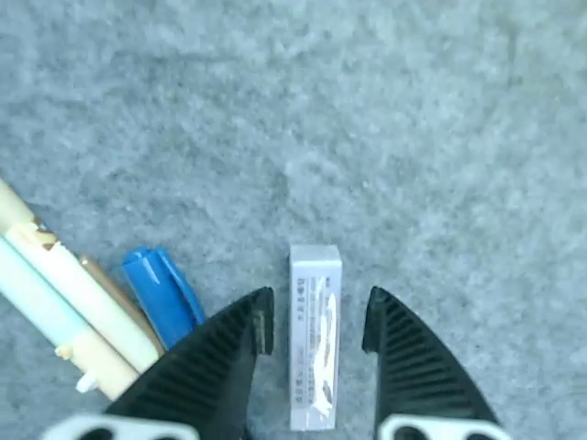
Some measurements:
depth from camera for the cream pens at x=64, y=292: 134 millimeters.
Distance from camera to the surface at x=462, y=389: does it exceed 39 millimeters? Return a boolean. True
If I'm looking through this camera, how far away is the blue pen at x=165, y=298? 134 millimeters.
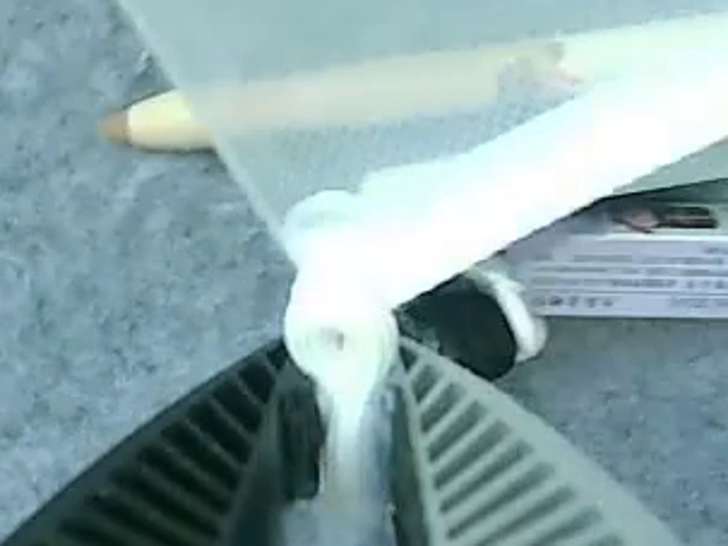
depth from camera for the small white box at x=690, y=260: 183 millimeters.
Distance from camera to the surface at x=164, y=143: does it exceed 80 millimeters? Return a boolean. True
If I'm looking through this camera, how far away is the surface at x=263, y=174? 196 millimeters.
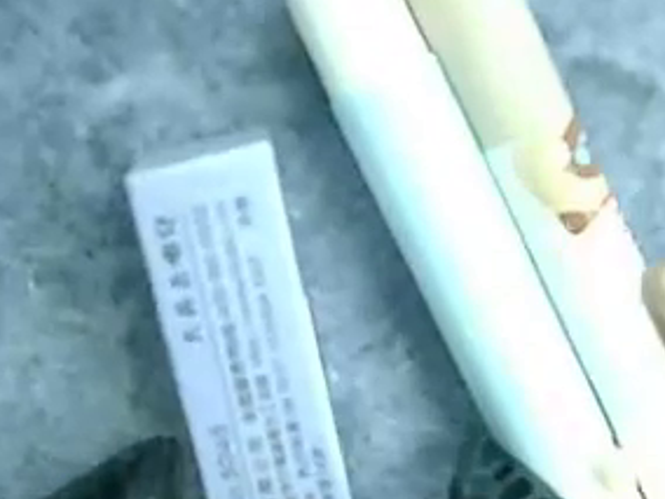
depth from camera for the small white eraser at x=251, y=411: 123 millimeters.
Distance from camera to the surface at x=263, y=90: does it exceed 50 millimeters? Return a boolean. True
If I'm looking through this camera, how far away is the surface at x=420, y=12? 114 millimeters.
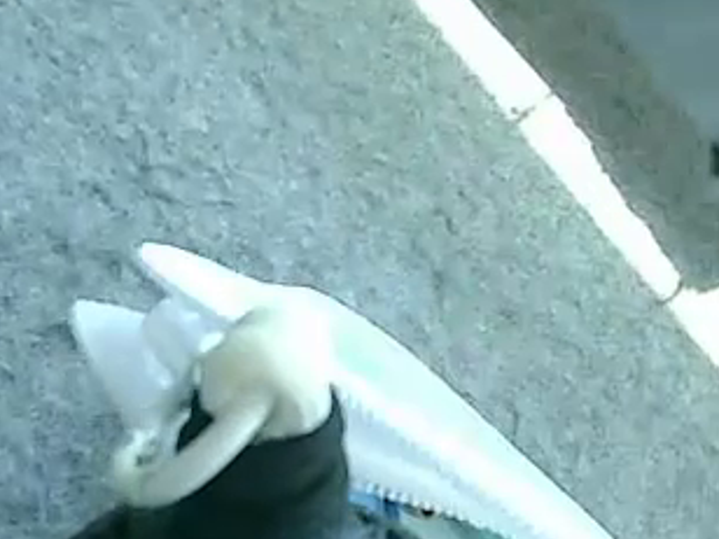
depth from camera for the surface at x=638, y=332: 410 millimeters.
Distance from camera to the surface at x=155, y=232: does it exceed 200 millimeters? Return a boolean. True
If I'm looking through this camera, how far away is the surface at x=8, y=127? 327 millimeters.
